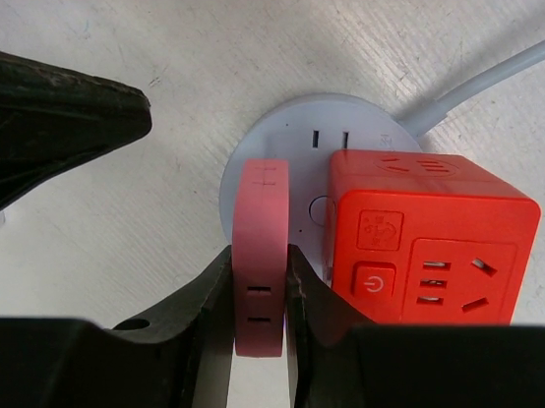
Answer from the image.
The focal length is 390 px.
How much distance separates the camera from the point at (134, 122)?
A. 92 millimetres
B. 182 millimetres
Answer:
A
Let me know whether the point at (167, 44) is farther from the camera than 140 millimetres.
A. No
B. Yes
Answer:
B
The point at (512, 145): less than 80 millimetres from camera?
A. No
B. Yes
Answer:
A
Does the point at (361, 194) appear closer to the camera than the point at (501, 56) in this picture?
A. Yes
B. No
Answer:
A
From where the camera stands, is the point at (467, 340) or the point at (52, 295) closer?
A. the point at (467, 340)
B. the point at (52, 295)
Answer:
A
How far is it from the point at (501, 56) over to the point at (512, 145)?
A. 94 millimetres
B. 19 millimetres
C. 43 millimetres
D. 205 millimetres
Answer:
C
